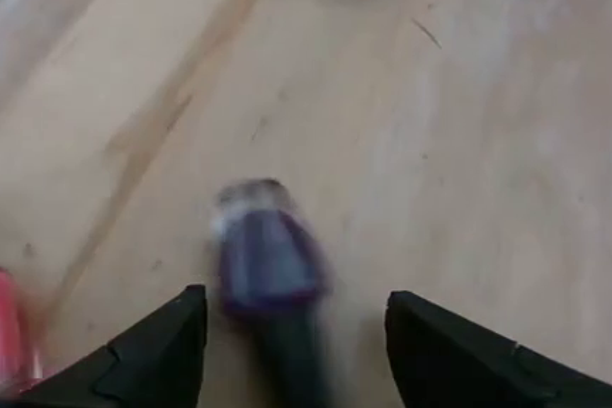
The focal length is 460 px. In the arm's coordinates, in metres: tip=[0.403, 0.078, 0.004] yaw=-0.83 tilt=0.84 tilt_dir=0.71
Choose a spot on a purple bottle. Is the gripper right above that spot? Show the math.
Purple bottle: pixel (269, 269)
Spot straight below the gripper: (293, 307)
Error right in the image ≈ -0.006 m
Error up in the image ≈ 0.003 m
Image right, in the arm's axes = (cos(yaw), sin(yaw)) = (cos(-0.83), sin(-0.83)) = (0.675, -0.738)
Image up, in the arm's axes = (-sin(yaw), cos(yaw)) = (0.738, 0.675)
Move = error right × image right + error up × image up = -0.006 × (0.675, -0.738) + 0.003 × (0.738, 0.675) = (-0.002, 0.006) m
Goal = tip + move = (0.403, 0.078) + (-0.002, 0.006) = (0.401, 0.084) m
Length of the move = √((-0.002)² + 0.006²) = 0.006 m
Lined up (within 0.02 m)? 0.006 < 0.02, so yes
